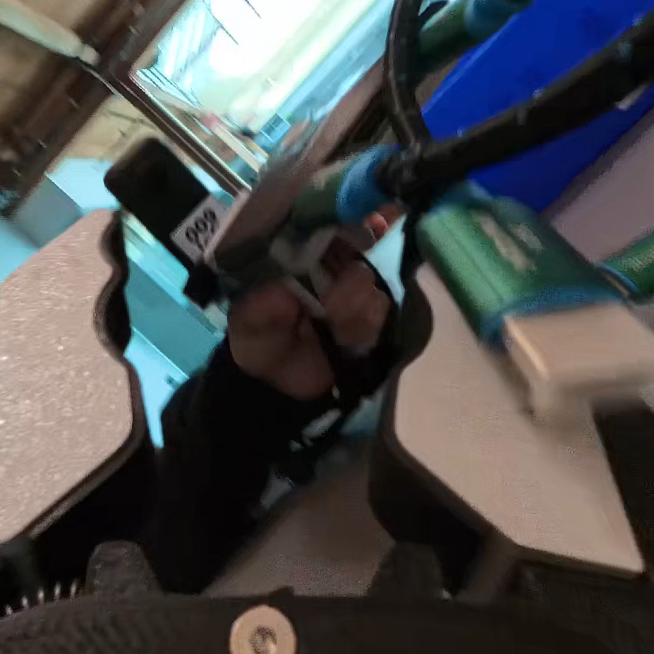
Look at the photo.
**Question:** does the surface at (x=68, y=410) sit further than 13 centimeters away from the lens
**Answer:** nope

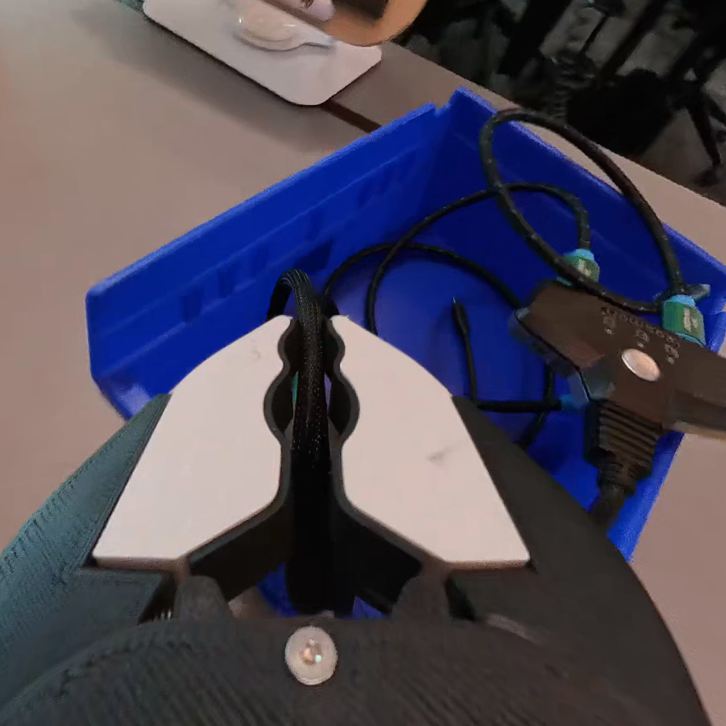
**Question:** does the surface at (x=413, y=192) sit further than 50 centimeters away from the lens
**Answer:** nope

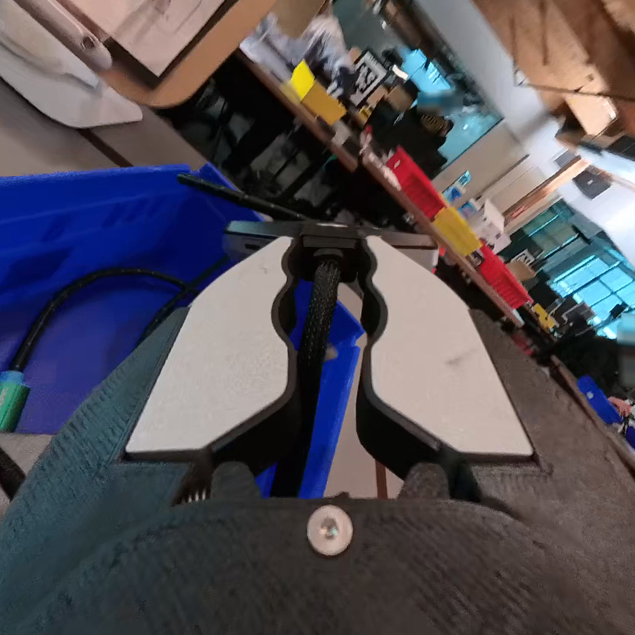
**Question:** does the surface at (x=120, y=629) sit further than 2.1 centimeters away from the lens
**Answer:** yep

